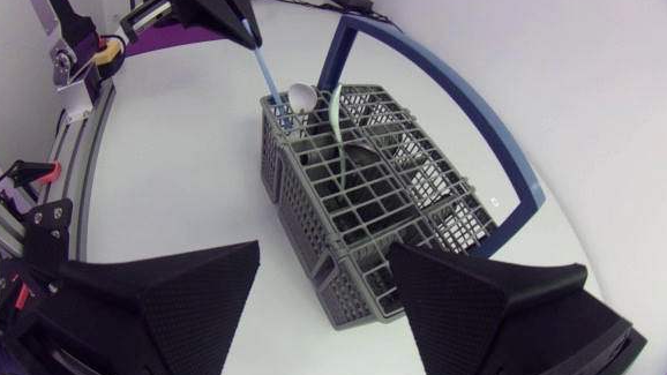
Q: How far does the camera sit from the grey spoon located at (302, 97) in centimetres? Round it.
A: around 23 cm
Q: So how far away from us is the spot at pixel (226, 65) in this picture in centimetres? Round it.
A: around 46 cm
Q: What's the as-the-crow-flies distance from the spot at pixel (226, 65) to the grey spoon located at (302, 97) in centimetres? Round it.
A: around 34 cm
